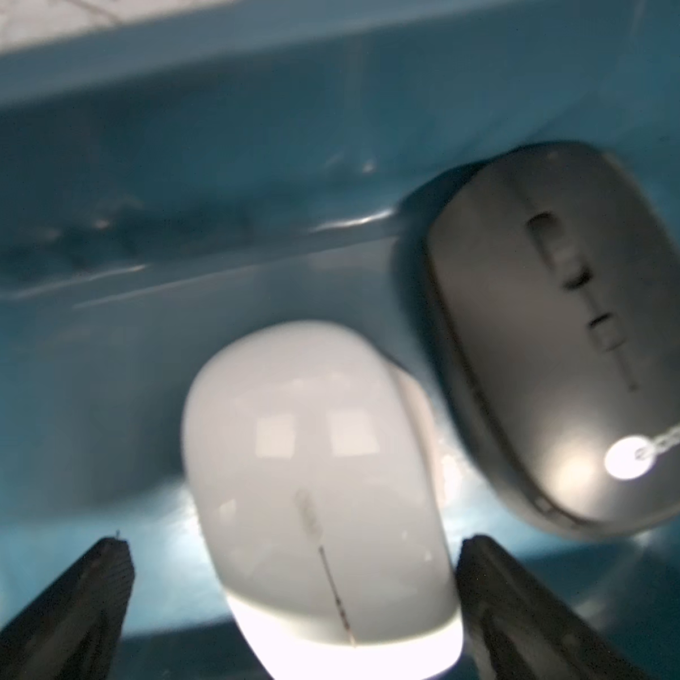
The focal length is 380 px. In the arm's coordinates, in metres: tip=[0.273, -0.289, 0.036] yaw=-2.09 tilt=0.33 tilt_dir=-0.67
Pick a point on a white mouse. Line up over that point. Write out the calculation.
White mouse: at (311, 488)
Where the gripper would land: (287, 554)
Gap right in the picture ≈ 0.005 m
Gap up in the picture ≈ 0.021 m
Picture right, in the arm's axes = (cos(yaw), sin(yaw)) = (cos(-2.09), sin(-2.09)) = (-0.496, -0.868)
Picture up, in the arm's axes = (-sin(yaw), cos(yaw)) = (0.868, -0.496)
Move = gap right × picture right + gap up × picture up = 0.005 × (-0.496, -0.868) + 0.021 × (0.868, -0.496) = (0.016, -0.015) m
New position = tip + move = (0.273, -0.289) + (0.016, -0.015) = (0.289, -0.304) m
Distance to move = √(0.016² + (-0.015)²) = 0.022 m
Lined up before the move (within 0.02 m)? 0.022 ≥ 0.02, so no
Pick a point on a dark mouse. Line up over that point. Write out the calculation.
Dark mouse: at (582, 353)
Where the gripper would land: (287, 554)
Gap right in the picture ≈ 0.066 m
Gap up in the picture ≈ 0.048 m
Picture right, in the arm's axes = (cos(yaw), sin(yaw)) = (cos(-2.09), sin(-2.09)) = (-0.496, -0.868)
Picture up, in the arm's axes = (-sin(yaw), cos(yaw)) = (0.868, -0.496)
Move = gap right × picture right + gap up × picture up = 0.066 × (-0.496, -0.868) + 0.048 × (0.868, -0.496) = (0.009, -0.081) m
New position = tip + move = (0.273, -0.289) + (0.009, -0.081) = (0.282, -0.370) m
Distance to move = √(0.009² + (-0.081)²) = 0.081 m
Lined up before the move (within 0.02 m)? 0.081 ≥ 0.02, so no
